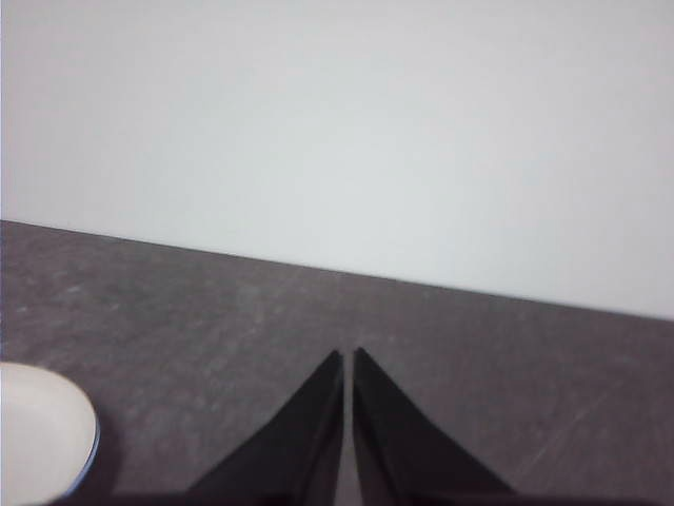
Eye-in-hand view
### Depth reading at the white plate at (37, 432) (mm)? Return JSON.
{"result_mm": 375}

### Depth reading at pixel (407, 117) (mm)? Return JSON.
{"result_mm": 663}

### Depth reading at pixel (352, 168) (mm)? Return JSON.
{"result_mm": 703}

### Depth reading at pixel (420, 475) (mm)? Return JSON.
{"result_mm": 70}

